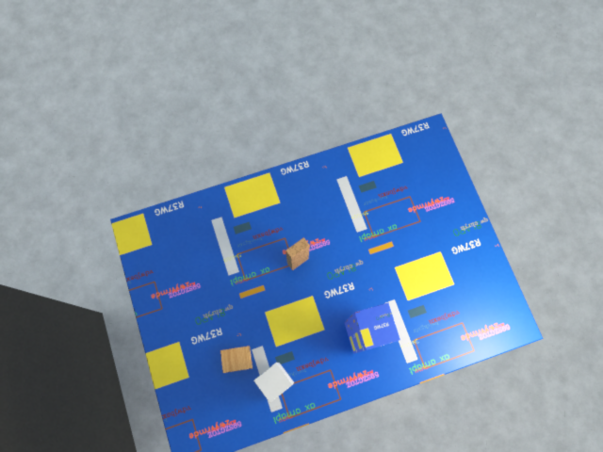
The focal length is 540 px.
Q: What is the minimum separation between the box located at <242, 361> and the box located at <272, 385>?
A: 0.9in.
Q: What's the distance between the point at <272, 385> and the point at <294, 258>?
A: 8.9in.
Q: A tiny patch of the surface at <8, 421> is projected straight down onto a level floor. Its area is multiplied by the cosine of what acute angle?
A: 90 degrees.
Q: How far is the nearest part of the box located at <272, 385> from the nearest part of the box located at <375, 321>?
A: 5.0in.
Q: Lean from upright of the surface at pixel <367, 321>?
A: 90 degrees.
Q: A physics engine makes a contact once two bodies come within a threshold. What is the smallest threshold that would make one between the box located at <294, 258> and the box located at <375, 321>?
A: 5.7in.
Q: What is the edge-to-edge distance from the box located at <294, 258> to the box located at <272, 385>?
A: 7.2in.
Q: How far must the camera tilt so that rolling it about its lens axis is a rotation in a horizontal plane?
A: 15 degrees.
